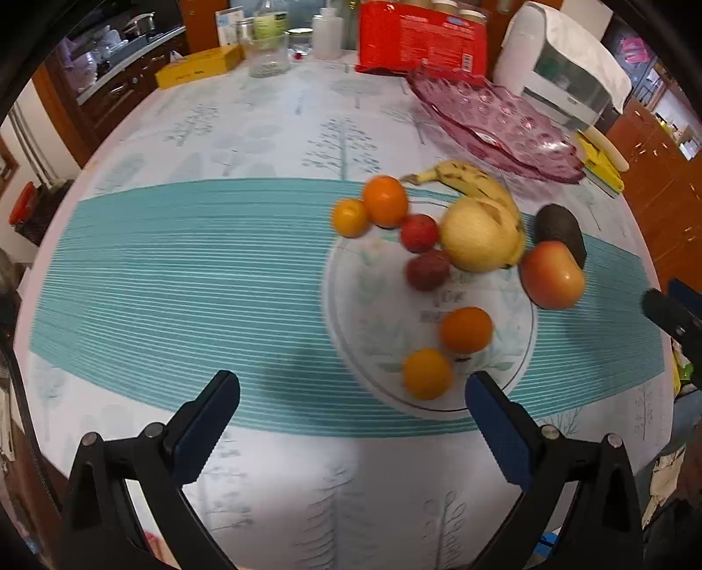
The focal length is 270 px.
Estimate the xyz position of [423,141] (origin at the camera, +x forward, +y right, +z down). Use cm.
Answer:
(29.6, 9.5, -19.9)

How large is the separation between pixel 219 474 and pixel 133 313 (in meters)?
0.157

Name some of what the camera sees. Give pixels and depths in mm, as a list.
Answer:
- white plate (360, 307): 206 mm
- tree-patterned tablecloth (263, 123): 289 mm
- yellow pear (481, 237): 178 mm
- teal placemat (175, 272): 203 mm

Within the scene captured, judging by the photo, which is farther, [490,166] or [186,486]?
[490,166]

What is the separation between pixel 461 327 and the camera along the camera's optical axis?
17.3cm

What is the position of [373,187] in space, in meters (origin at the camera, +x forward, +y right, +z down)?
(0.203, 0.019, -0.087)

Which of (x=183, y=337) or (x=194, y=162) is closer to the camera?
(x=183, y=337)

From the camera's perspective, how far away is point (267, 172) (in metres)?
0.253

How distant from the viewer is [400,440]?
0.562 ft

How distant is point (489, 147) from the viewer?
0.205m

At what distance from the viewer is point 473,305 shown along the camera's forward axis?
0.706 ft

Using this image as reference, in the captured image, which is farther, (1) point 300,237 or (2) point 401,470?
(1) point 300,237

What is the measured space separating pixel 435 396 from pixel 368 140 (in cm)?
28.3

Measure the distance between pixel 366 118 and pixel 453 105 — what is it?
0.501ft

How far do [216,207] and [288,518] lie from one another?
27.8 centimetres

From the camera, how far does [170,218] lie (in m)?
0.224

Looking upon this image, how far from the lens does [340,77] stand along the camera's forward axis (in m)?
0.361

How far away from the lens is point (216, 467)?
0.494 feet
